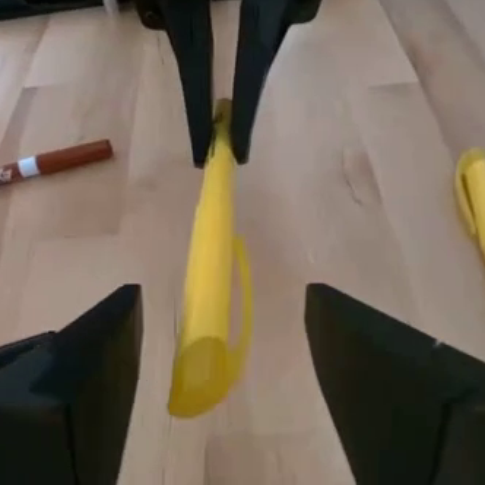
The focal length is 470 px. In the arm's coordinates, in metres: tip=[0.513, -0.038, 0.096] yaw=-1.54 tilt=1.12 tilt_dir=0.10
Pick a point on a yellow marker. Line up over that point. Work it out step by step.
Yellow marker: pixel (208, 360)
Where the gripper would land: (228, 308)
Error right in the picture ≈ -0.004 m
Error up in the picture ≈ -0.015 m
Picture right, in the arm's axes = (cos(yaw), sin(yaw)) = (cos(-1.54), sin(-1.54)) = (0.031, -1.000)
Picture up, in the arm's axes = (-sin(yaw), cos(yaw)) = (1.000, 0.031)
Move = error right × picture right + error up × picture up = -0.004 × (0.031, -1.000) + (-0.015) × (1.000, 0.031) = (-0.015, 0.004) m
New position = tip + move = (0.513, -0.038) + (-0.015, 0.004) = (0.498, -0.034) m
Distance to move = √((-0.015)² + 0.004²) = 0.016 m
Lined up already (within 0.02 m)? 0.016 < 0.02, so yes
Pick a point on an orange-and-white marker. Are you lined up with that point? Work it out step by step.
Orange-and-white marker: pixel (50, 162)
Where the gripper would land: (228, 308)
Error right in the picture ≈ -0.104 m
Error up in the picture ≈ 0.166 m
Picture right, in the arm's axes = (cos(yaw), sin(yaw)) = (cos(-1.54), sin(-1.54)) = (0.031, -1.000)
Picture up, in the arm's axes = (-sin(yaw), cos(yaw)) = (1.000, 0.031)
Move = error right × picture right + error up × picture up = -0.104 × (0.031, -1.000) + 0.166 × (1.000, 0.031) = (0.163, 0.109) m
New position = tip + move = (0.513, -0.038) + (0.163, 0.109) = (0.676, 0.071) m
Distance to move = √(0.163² + 0.109²) = 0.196 m
Lined up (within 0.02 m)? 0.196 ≥ 0.02, so no
